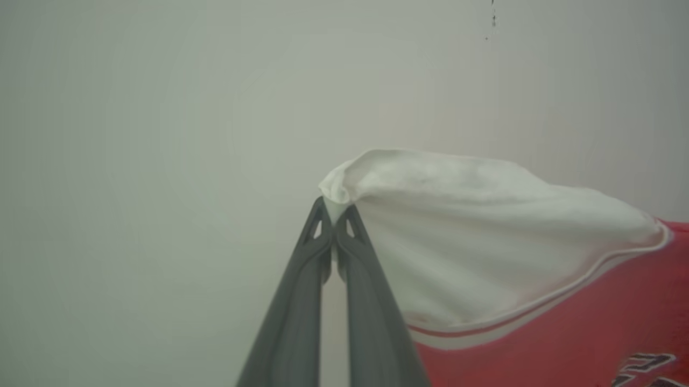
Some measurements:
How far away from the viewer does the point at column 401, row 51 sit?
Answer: around 34.8 cm
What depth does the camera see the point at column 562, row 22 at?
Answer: around 34.5 cm
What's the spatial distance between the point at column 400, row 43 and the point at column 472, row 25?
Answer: around 9.8 cm
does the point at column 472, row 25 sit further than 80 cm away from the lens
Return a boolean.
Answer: false
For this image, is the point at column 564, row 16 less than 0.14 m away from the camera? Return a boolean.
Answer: false
